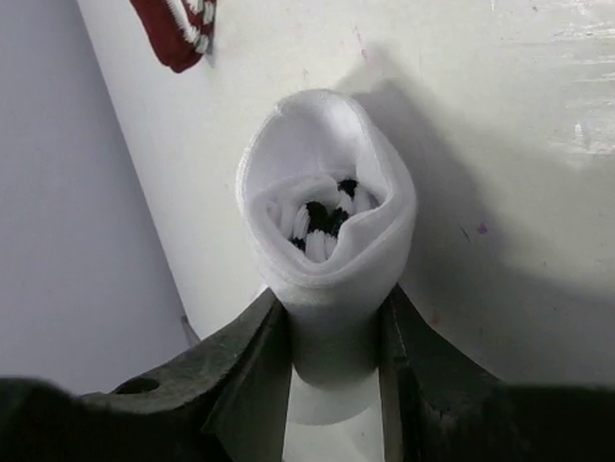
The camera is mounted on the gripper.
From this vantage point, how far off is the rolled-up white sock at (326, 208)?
Roughly 13.2 cm.
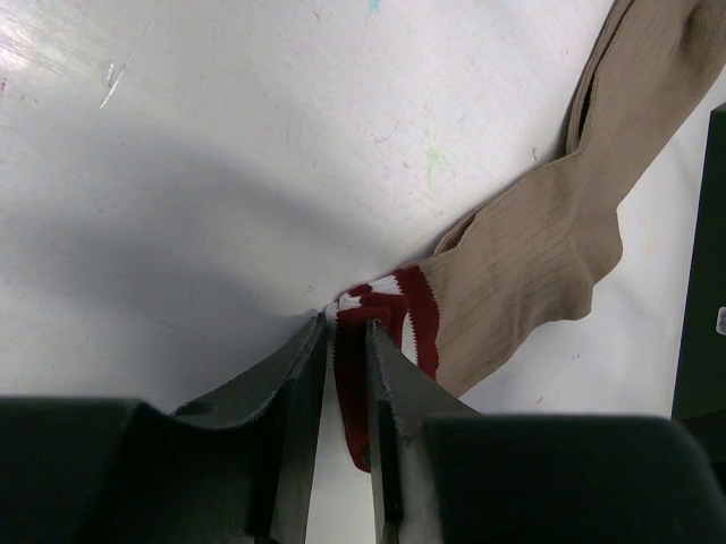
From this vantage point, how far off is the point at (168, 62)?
Roughly 10.7 cm.
